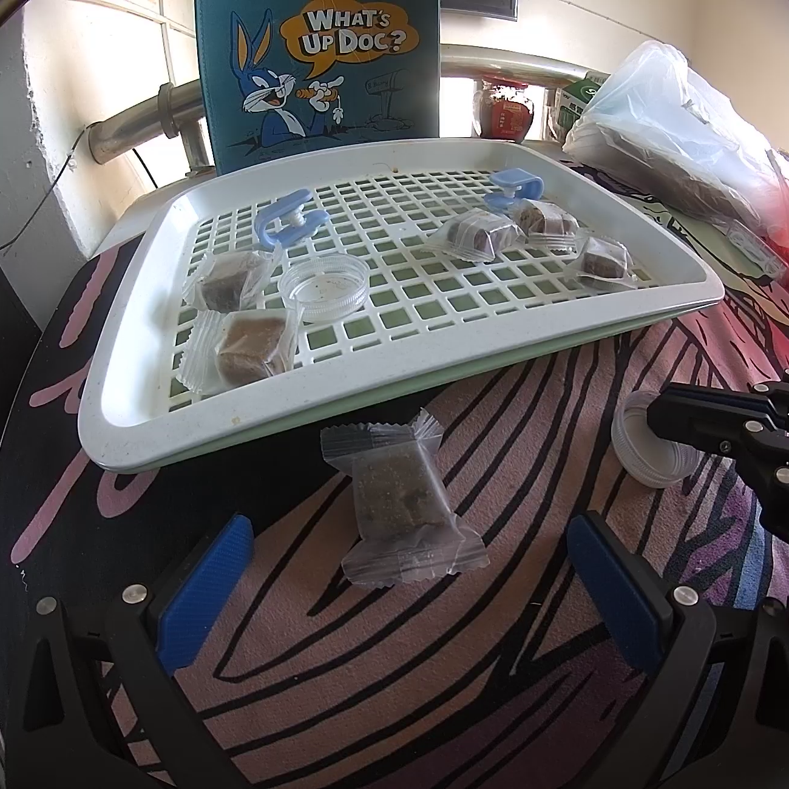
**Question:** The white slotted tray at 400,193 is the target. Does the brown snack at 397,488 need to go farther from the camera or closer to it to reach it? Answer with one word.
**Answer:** farther

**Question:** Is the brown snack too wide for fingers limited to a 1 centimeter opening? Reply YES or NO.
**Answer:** YES

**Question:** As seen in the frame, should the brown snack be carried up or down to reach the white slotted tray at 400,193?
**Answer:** up

